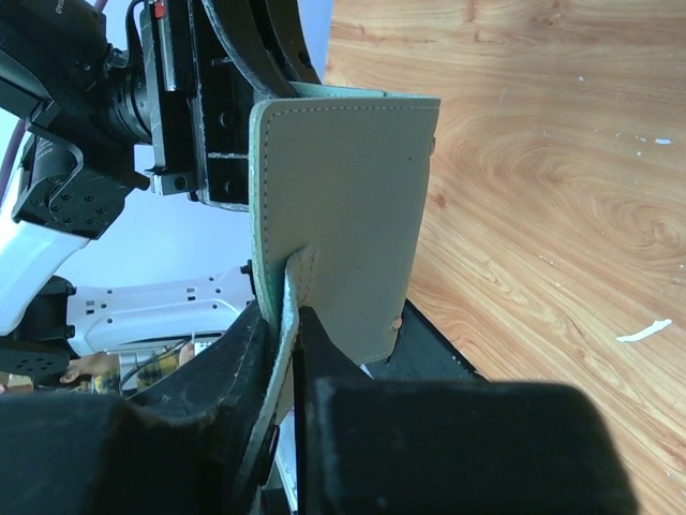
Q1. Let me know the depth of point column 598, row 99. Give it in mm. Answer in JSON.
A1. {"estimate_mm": 298}

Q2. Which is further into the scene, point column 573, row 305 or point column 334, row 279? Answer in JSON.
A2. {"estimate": "point column 573, row 305"}

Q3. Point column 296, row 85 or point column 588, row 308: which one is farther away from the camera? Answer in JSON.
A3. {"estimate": "point column 588, row 308"}

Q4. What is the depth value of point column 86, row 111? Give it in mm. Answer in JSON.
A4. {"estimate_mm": 241}

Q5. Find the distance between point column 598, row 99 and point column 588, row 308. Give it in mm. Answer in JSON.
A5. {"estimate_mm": 131}

